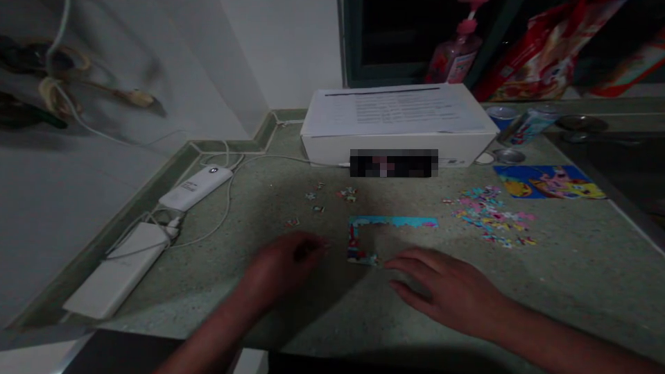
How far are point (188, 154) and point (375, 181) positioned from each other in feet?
1.535

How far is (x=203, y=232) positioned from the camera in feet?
1.378

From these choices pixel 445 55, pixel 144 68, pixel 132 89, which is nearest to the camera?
pixel 144 68

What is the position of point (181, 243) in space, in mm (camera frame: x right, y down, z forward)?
(-282, 138, 409)

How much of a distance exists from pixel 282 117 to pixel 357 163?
335 mm

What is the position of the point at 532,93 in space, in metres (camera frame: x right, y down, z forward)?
(0.450, -0.276, 0.465)

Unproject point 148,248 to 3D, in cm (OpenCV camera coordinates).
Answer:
(-31.6, 13.7, 37.7)

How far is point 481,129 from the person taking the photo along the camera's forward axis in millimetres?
360

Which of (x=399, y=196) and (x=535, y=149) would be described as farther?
(x=535, y=149)

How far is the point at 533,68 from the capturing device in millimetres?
433

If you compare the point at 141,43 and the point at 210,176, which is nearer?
the point at 141,43

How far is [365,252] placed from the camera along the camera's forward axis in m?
0.364

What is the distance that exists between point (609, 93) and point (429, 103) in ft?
1.557

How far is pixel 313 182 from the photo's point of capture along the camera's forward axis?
0.469m

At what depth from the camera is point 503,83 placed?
48.4cm

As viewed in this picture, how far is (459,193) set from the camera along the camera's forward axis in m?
0.419

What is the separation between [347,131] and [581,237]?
0.439 metres

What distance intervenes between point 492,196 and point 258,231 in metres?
0.443

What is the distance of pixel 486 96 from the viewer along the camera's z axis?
529 mm

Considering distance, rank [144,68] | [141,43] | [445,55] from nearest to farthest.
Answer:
[141,43] → [144,68] → [445,55]

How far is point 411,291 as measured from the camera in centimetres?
28.2

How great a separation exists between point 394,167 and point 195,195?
1.388 ft

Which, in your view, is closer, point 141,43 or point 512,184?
point 141,43
